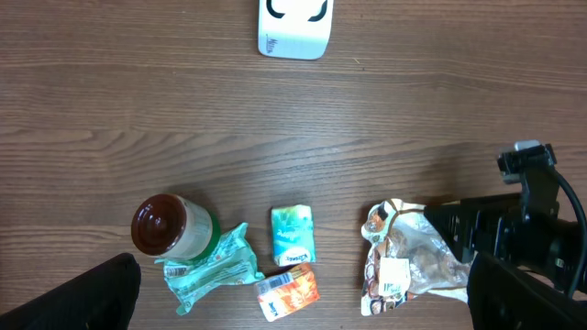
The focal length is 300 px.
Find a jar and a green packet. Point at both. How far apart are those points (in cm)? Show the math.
Jar: at (174, 227), depth ~ 29.9 cm
Green packet: at (227, 269), depth ~ 36.4 cm
Offset in the image plane ~ 7.4 cm
Depth offset = 36.4 - 29.9 = 6.5 cm
Straight-line distance = sqrt(offset in the image plane**2 + depth offset**2) = sqrt(7.4**2 + 6.5**2) = 9.8 cm
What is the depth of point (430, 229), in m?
0.399
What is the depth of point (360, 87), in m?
0.429
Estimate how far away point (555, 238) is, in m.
0.263
